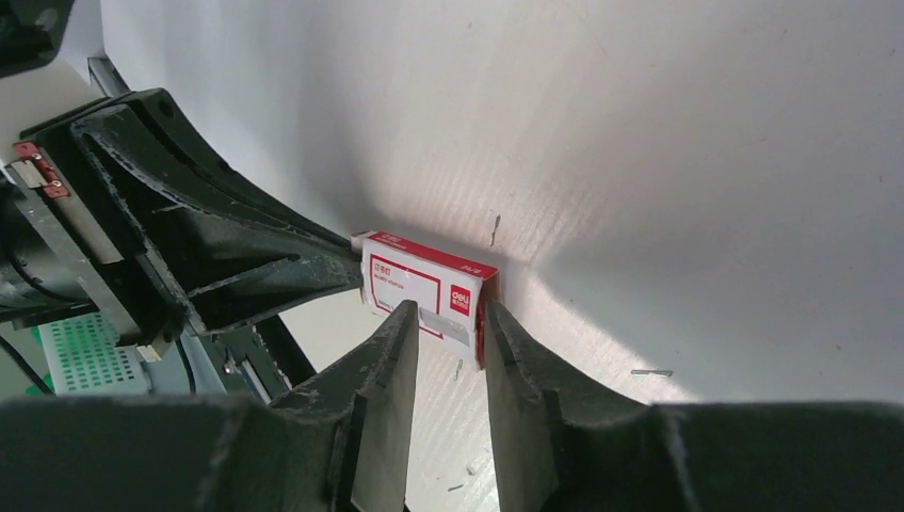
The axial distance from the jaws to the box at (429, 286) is 22 millimeters.
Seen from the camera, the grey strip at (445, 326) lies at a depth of 177 millimeters.
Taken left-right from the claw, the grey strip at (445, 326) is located 2 millimeters left.
